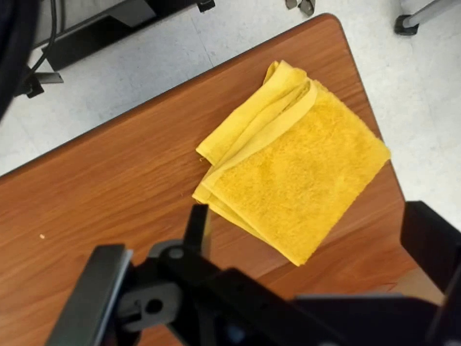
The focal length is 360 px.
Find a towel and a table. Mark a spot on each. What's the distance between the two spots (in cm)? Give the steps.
Towel: pixel (300, 170), depth ≈ 41.1 cm
Table: pixel (95, 184), depth ≈ 39.9 cm
Difference across the image ≈ 23.2 cm
Depth difference = 41.1 − 39.9 = 1.2 cm
Distance = √(difference across the image² + depth difference²) = √(23.2² + 1.2²) = 23.2 cm
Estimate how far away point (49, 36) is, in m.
0.395
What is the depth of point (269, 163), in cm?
40.5
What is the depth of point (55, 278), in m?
0.426
